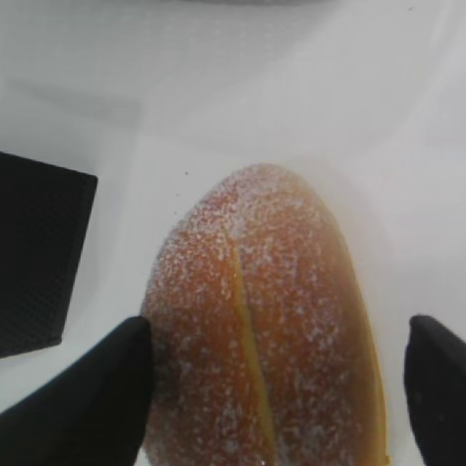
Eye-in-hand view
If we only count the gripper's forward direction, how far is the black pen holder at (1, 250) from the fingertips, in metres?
0.054 m
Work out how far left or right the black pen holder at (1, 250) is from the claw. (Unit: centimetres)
Left: 9.5 cm
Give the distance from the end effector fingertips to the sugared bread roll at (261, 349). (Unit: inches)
0.6 in
